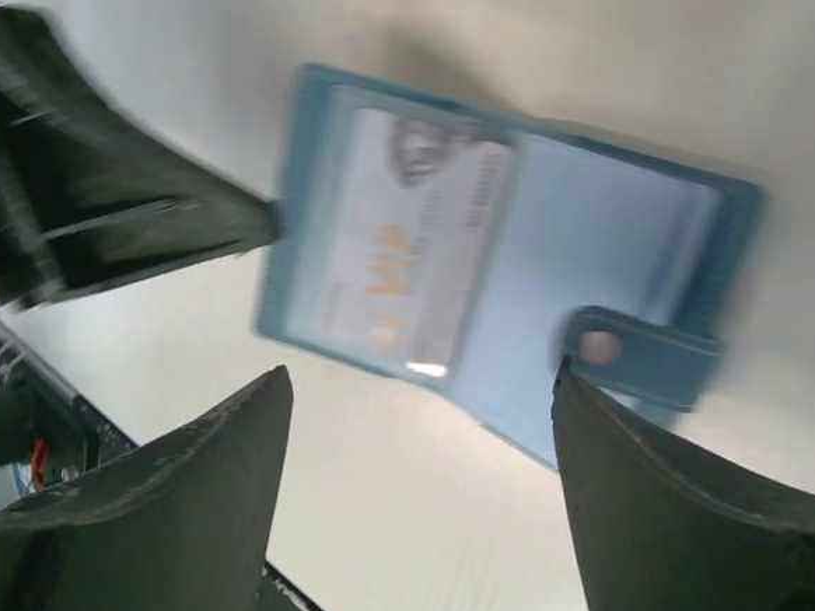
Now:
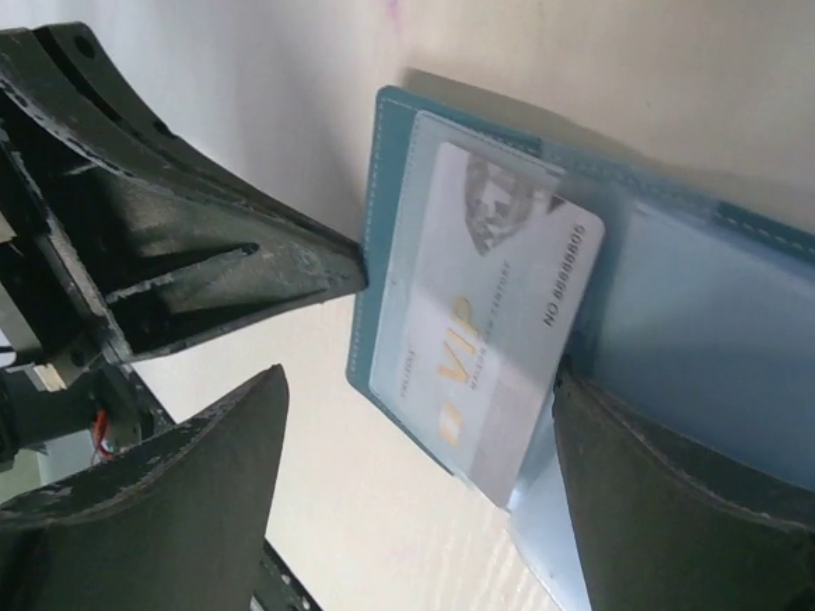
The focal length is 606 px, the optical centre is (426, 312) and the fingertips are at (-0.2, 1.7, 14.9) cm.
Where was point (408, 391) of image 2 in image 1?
[335, 319]
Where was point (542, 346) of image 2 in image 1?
[467, 246]
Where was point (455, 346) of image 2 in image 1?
[386, 266]
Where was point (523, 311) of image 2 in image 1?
[451, 223]
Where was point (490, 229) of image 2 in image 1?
[415, 168]
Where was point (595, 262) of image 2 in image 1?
[506, 178]
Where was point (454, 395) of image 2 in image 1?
[388, 307]
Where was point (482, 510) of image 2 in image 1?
[427, 409]
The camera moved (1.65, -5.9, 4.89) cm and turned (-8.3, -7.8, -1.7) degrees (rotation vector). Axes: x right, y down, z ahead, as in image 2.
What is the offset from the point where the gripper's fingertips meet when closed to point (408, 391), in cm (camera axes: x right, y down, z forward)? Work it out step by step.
Match in image 1: (335, 319)
Lens distortion: small
With the camera's turn undone = (335, 319) rotated by (8.3, 7.8, 1.7) degrees = (419, 230)
Shift in y = 230 − 391 = -161 px
Pixels from centre = 230 − 312 = -82 px
Depth = (focal length × move down − pixels from centre × move ahead) ÷ shift = (606 × (-5.9) − (-82) × 4.89) ÷ (-161) = (-3575.4 − (-400.98)) ÷ (-161) = -3174.42 ÷ (-161) = 19.7 cm
Right of the camera = (x − centre x) × depth ÷ focal length = (408 − 426) × 19.7 ÷ 606 = -0.6 cm
Down from the camera = (y − centre y) × depth ÷ focal length = (391 − 312) × 19.7 ÷ 606 = 2.6 cm
From the fingertips = (right, down, depth) − fingertips = (-0.6, 2.6, 19.7) − (-0.2, 1.7, 14.9) = (-0.4, 0.9, 4.8) cm
If I closed now, would that point be between the fingertips? no
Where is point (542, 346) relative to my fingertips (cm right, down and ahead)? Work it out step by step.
Match in image 1: (467, 246)
Lens distortion: small
With the camera's turn undone = (467, 246) rotated by (8.3, 7.8, 1.7) degrees = (557, 155)
Shift in y = 155 − 346 = -191 px
Pixels from centre = 155 − 312 = -157 px
Depth = (focal length × move down − pixels from centre × move ahead) ÷ shift = (606 × (-5.9) − (-157) × 4.89) ÷ (-191) = (-3575.4 − (-767.73)) ÷ (-191) = -2807.67 ÷ (-191) = 14.7 cm
Right of the camera = (x − centre x) × depth ÷ focal length = (542 − 426) × 14.7 ÷ 606 = 2.8 cm
Down from the camera = (y − centre y) × depth ÷ focal length = (346 − 312) × 14.7 ÷ 606 = 0.8 cm
From the fingertips = (right, down, depth) − fingertips = (2.8, 0.8, 14.7) − (-0.2, 1.7, 14.9) = (3.0, -0.9, -0.2) cm
If I closed now, would that point be between the fingertips? maybe
